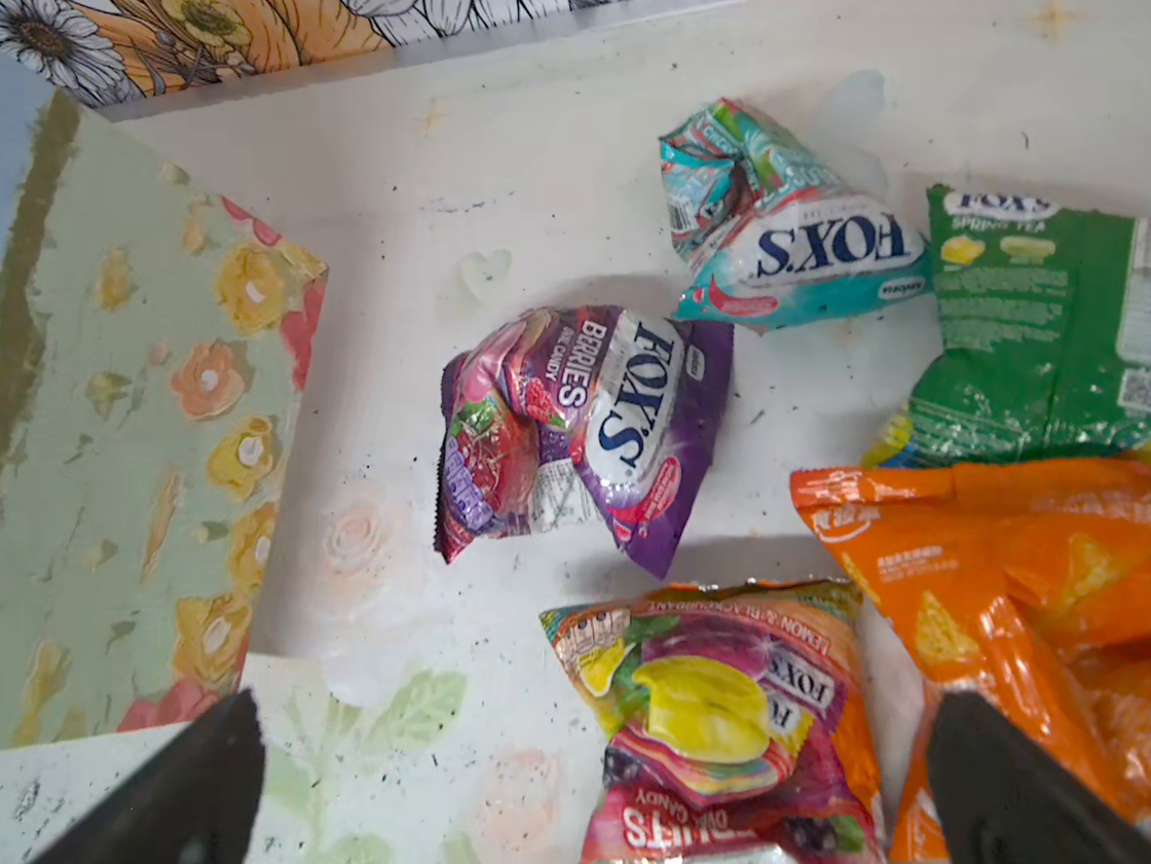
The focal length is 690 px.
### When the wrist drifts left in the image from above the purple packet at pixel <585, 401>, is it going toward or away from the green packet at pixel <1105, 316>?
away from

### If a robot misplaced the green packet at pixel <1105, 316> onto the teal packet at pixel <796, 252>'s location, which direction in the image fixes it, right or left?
right

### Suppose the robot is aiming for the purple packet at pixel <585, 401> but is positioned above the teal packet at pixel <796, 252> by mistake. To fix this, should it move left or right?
left

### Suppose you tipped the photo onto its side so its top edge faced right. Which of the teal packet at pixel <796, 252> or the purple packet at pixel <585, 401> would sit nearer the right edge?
the teal packet

